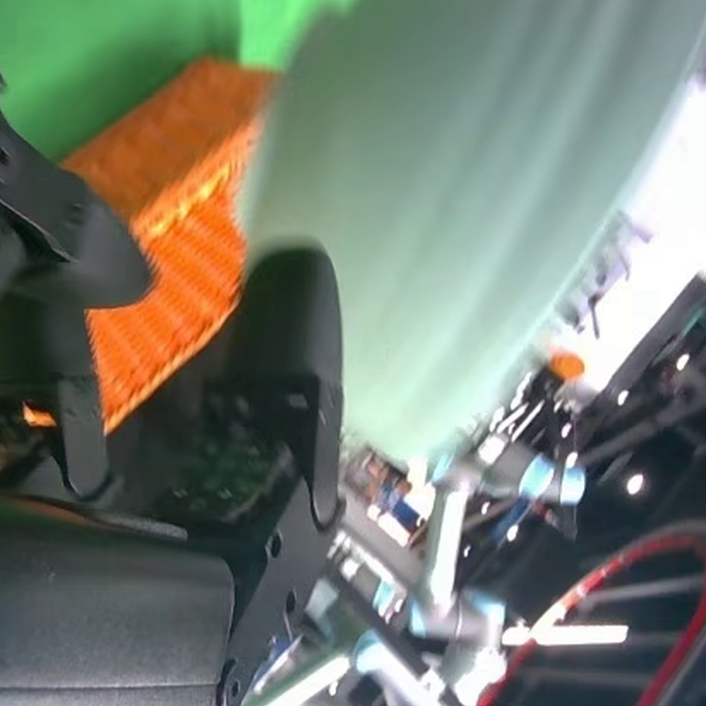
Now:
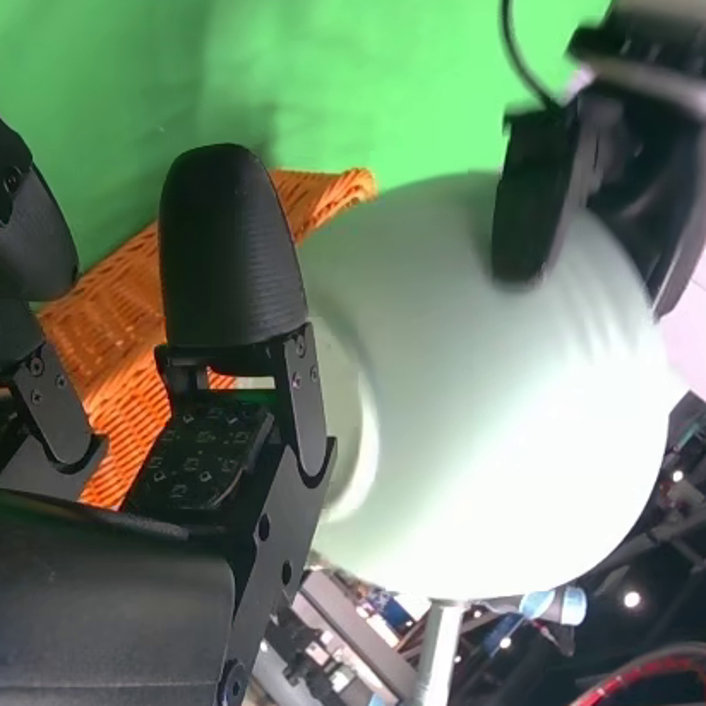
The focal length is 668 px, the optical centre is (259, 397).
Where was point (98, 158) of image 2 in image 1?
[53, 24]
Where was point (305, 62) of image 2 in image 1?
out of view
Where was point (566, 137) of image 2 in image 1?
out of view
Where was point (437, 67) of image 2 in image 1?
out of view
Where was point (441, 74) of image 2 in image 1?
out of view
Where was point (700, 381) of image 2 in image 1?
[704, 260]
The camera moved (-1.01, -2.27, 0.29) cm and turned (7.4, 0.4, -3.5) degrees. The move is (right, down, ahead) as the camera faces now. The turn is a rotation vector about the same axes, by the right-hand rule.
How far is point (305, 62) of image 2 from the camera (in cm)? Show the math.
In image 1: out of view, so can't triangulate
Depth by eye ≈ 41.7 cm
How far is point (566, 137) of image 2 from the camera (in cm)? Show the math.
In image 1: out of view, so can't triangulate
Depth by eye ≈ 25.3 cm
